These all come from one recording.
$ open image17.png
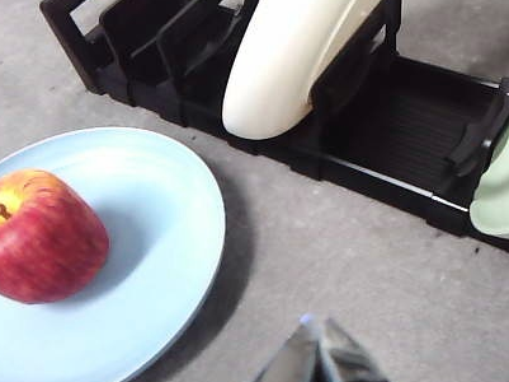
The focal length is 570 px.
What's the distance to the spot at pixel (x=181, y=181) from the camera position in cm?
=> 38.9 cm
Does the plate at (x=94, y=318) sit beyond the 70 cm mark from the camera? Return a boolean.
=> false
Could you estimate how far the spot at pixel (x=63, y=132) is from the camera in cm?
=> 46.3 cm
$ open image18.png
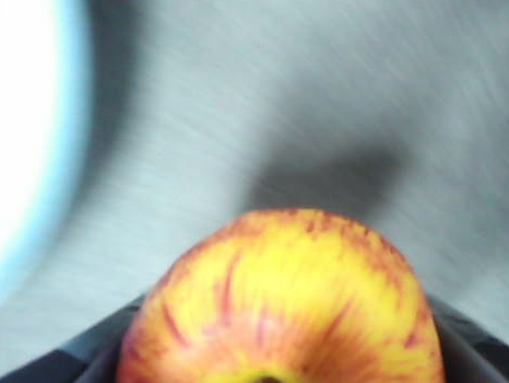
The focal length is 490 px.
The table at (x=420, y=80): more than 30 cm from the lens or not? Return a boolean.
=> false
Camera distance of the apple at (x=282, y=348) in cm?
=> 8.1 cm
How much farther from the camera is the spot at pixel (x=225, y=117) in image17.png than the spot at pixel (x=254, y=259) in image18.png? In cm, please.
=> 22.4 cm
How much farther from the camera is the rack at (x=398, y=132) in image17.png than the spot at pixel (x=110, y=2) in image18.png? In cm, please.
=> 22.4 cm
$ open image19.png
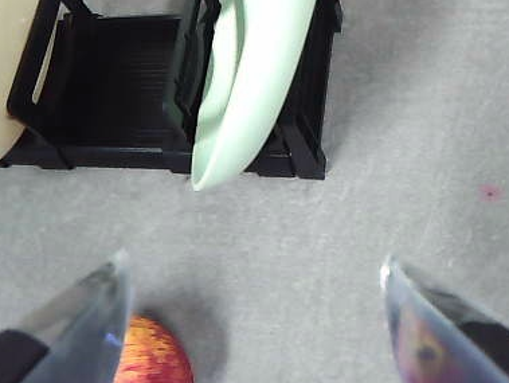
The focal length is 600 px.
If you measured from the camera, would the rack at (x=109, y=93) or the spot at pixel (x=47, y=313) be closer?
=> the spot at pixel (x=47, y=313)
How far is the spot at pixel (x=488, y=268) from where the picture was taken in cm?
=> 32.0 cm
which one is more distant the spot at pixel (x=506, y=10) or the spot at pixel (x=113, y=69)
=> the spot at pixel (x=113, y=69)
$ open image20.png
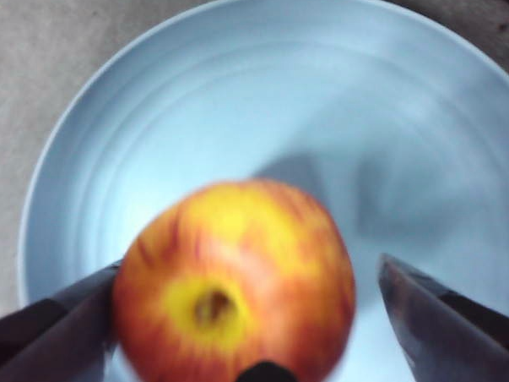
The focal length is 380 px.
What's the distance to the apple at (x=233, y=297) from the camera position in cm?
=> 8.8 cm
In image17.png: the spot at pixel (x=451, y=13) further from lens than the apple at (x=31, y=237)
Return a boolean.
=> true
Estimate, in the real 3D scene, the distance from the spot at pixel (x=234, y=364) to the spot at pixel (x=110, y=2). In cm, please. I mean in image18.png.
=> 12.5 cm
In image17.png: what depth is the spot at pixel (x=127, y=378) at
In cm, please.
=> 29.2 cm
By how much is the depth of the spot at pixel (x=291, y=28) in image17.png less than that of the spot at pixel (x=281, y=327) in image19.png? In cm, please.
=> 8.6 cm
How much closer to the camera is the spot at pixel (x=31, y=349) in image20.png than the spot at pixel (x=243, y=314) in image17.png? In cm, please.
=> 25.3 cm
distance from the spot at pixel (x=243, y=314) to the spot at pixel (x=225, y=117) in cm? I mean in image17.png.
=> 11.2 cm
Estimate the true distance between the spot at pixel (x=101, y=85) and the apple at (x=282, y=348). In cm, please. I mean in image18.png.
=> 11.8 cm
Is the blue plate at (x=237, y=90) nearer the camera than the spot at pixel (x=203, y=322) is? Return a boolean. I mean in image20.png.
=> false
